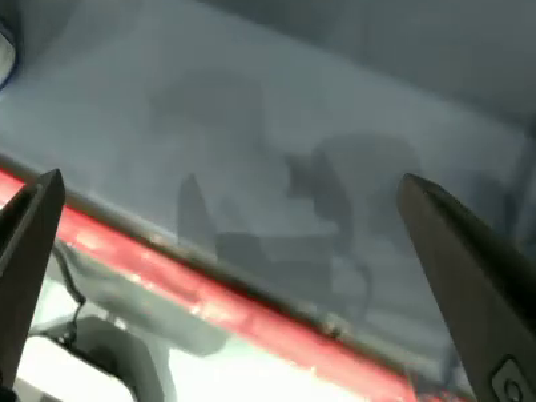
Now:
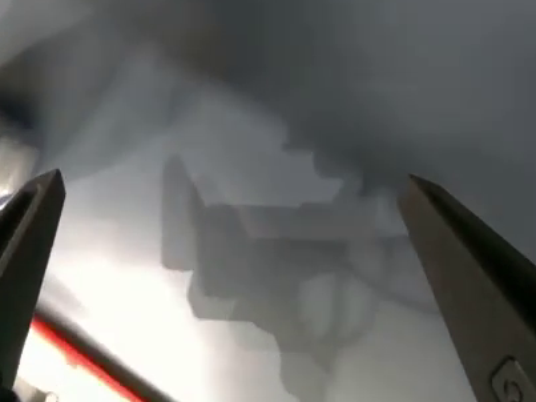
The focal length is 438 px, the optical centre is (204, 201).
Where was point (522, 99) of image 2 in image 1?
out of view
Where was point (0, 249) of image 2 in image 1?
on the gripper
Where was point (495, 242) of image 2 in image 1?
on the gripper
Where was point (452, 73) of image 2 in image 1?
out of view
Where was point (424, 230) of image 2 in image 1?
on the gripper
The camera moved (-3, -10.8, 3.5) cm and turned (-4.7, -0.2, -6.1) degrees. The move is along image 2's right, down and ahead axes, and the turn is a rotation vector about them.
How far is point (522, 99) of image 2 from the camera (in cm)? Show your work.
In image 1: out of view, so can't triangulate
Depth: about 19.4 cm
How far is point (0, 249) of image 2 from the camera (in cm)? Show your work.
In image 1: it moves with the camera, so can't triangulate
Depth: about 9.4 cm
